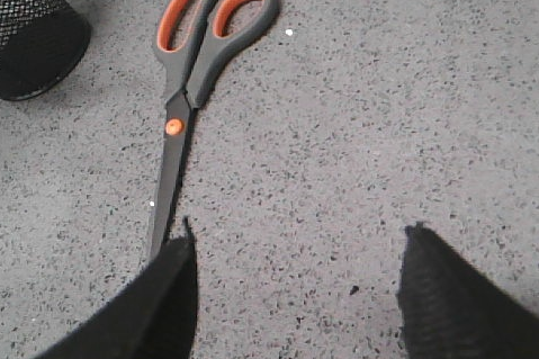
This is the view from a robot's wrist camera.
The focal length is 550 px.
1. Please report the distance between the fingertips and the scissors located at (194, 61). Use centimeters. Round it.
24 centimeters
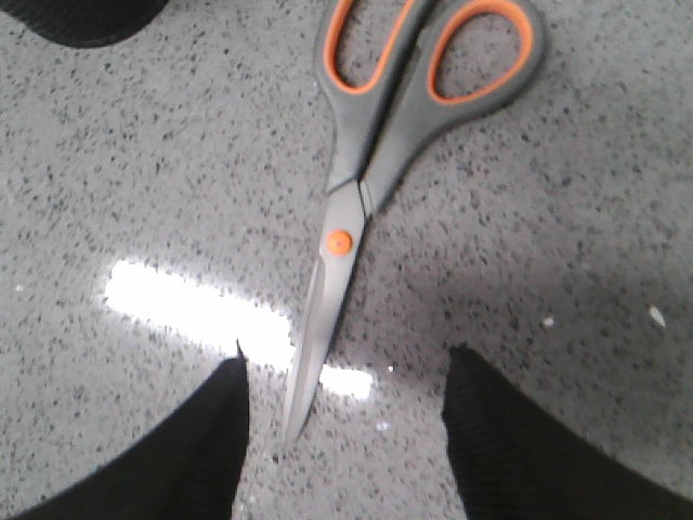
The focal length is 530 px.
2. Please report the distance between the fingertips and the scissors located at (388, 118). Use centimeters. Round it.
12 centimeters
